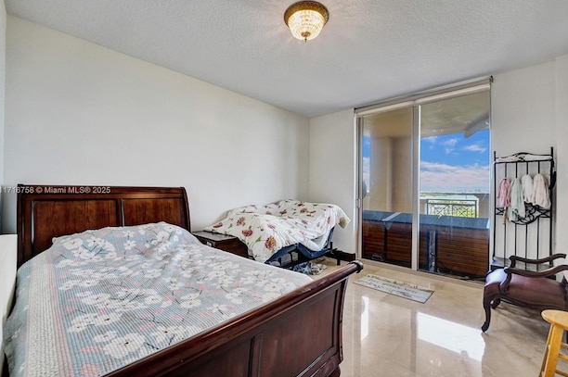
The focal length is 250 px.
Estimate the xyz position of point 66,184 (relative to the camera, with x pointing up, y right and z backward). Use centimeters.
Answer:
(3, -195, -230)

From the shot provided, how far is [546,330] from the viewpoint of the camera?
83.6 inches

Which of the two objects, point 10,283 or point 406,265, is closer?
point 10,283

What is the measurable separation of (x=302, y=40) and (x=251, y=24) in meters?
0.45

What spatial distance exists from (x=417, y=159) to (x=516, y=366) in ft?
8.37

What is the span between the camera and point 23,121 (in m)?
2.12

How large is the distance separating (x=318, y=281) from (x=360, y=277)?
2541mm

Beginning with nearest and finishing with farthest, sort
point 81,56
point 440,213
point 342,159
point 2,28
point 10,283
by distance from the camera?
1. point 10,283
2. point 2,28
3. point 81,56
4. point 440,213
5. point 342,159

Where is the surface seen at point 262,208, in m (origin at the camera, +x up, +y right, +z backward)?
(-0.32, -0.34, -3.92)

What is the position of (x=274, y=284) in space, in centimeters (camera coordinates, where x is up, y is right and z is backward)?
(-55, -5, -143)

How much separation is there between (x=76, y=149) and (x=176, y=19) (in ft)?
4.85

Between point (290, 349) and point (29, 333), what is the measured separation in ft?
3.37

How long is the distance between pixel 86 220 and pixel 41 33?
64.9 inches

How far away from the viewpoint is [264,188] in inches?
160

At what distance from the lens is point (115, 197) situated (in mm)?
2508

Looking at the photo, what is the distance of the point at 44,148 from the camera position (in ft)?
7.22

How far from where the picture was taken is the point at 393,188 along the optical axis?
12.8 feet

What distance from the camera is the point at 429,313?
2438mm

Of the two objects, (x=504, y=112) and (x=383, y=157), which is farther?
(x=383, y=157)

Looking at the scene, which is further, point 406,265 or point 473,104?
point 406,265

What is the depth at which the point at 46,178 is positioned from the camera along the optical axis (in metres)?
2.21

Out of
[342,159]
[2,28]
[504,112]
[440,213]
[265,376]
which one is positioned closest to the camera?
[265,376]

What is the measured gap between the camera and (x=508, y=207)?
9.11 ft
